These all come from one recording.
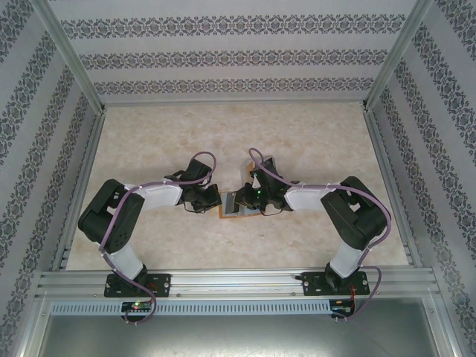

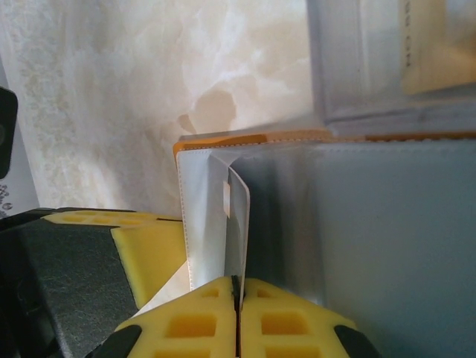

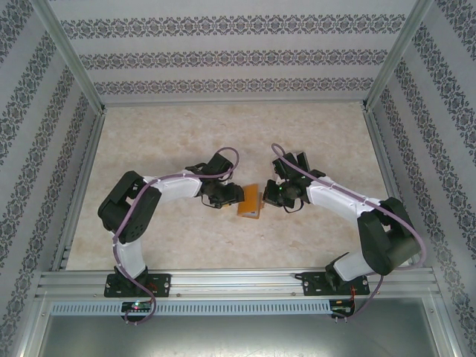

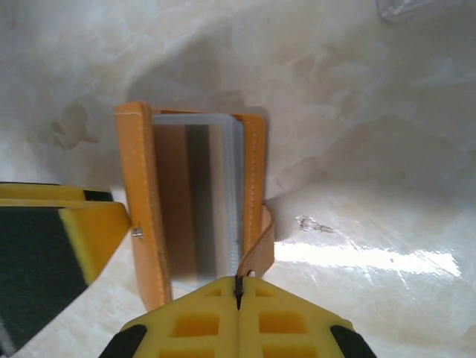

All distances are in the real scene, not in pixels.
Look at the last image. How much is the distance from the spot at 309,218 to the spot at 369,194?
2.8 centimeters.

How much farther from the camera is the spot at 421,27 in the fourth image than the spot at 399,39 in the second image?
3.0 centimeters.

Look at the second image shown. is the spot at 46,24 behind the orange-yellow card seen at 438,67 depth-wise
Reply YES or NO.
YES.

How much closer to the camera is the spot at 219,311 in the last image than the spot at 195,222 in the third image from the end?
6.4 centimeters.

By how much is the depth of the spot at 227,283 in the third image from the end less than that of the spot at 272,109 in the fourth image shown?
4.2 centimeters.

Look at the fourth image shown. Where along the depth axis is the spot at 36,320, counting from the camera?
11.2 centimeters.

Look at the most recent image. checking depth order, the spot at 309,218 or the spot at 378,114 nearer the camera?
The spot at 378,114.

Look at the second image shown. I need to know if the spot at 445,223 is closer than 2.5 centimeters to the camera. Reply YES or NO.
NO.

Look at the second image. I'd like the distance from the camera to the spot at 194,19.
11.5 centimeters.

